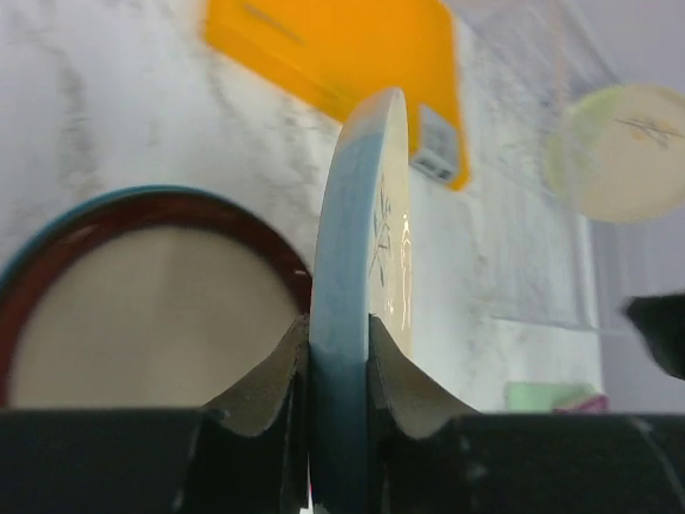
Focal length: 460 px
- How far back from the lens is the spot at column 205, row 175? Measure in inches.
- The depth is 12.0 inches.
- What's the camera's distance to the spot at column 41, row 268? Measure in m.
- Somewhere near 0.206 meters.
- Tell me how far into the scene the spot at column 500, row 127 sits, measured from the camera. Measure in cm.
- 64.0 centimeters or so.
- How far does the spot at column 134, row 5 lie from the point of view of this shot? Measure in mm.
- Close to 288 millimeters.
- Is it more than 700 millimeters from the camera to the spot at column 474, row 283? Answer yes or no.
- no
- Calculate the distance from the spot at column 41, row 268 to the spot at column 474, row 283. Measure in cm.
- roughly 43.2 centimeters
